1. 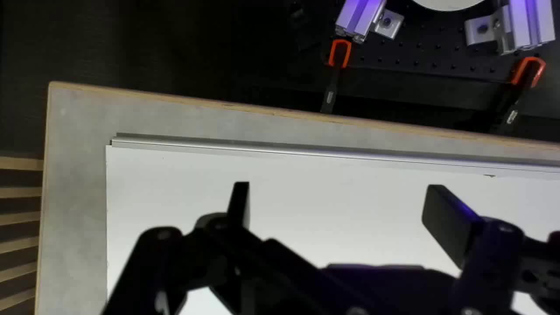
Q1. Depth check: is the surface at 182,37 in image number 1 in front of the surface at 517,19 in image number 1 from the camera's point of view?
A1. no

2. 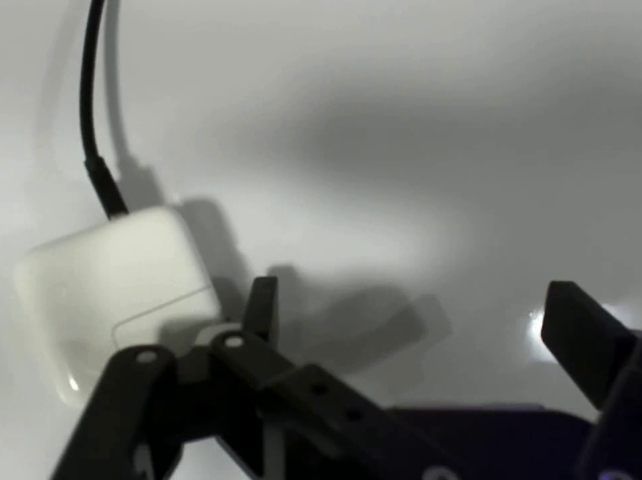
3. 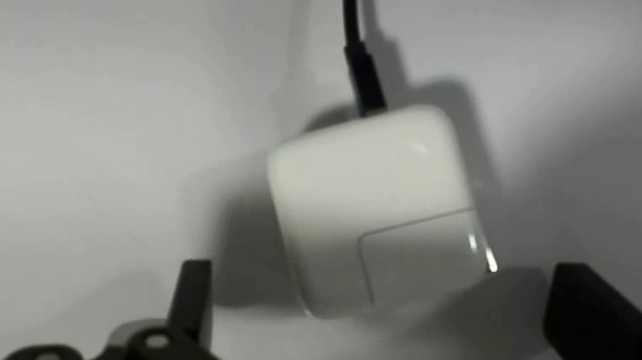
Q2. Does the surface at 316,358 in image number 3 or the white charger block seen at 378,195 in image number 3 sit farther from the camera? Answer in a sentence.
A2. The surface at 316,358 in image number 3 is the more distant one.

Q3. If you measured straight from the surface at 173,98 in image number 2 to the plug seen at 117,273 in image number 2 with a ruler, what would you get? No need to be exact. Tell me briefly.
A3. About 7cm.

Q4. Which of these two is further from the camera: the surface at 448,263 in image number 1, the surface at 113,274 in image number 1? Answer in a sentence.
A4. I think the surface at 113,274 in image number 1.

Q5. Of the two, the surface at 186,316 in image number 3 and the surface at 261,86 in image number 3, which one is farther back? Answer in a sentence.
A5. The surface at 261,86 in image number 3 is the more distant one.

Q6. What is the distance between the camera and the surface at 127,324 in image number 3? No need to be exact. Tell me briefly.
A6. About 17cm.

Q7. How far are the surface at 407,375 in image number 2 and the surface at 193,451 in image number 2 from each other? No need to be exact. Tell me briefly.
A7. Close to 8cm.

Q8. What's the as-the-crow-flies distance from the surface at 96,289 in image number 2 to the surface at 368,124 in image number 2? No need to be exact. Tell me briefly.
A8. Around 11cm, point to point.

